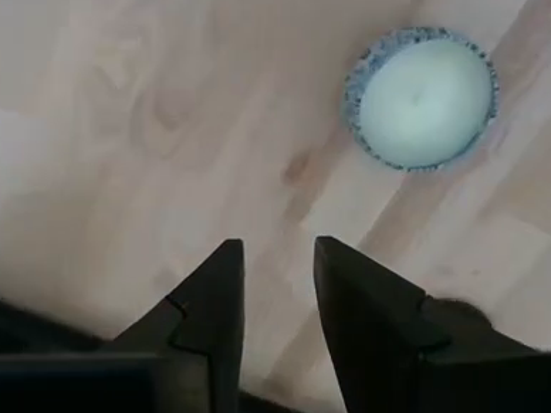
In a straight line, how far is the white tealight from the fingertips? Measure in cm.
11.5 centimetres
